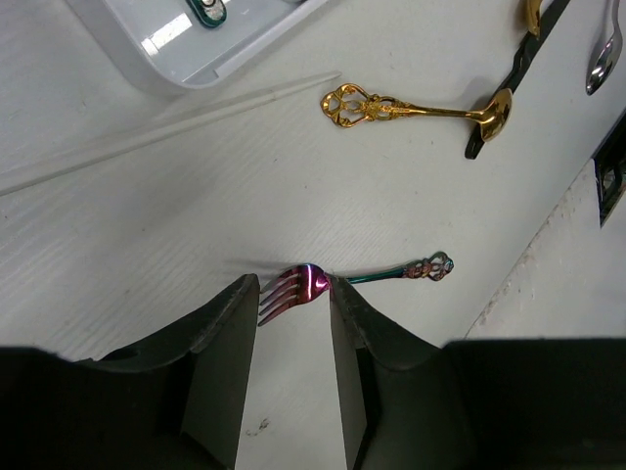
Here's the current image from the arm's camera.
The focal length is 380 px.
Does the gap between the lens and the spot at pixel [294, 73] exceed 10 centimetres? Yes.
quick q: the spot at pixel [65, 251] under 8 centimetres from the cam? No.
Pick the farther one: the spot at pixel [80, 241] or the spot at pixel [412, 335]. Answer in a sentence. Of the two, the spot at pixel [80, 241] and the spot at pixel [412, 335], the farther is the spot at pixel [80, 241].
